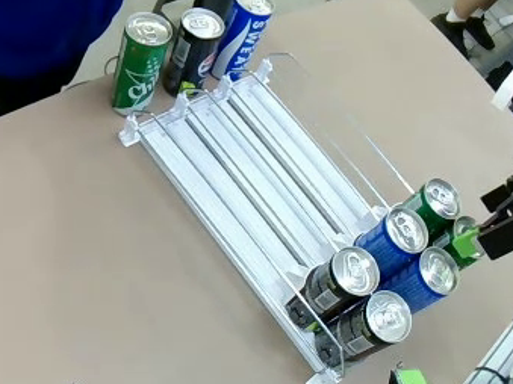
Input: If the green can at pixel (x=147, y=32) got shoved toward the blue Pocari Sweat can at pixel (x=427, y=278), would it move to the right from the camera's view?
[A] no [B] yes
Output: B
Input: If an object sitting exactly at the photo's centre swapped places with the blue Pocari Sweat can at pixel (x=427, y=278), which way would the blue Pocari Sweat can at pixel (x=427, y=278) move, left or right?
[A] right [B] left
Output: B
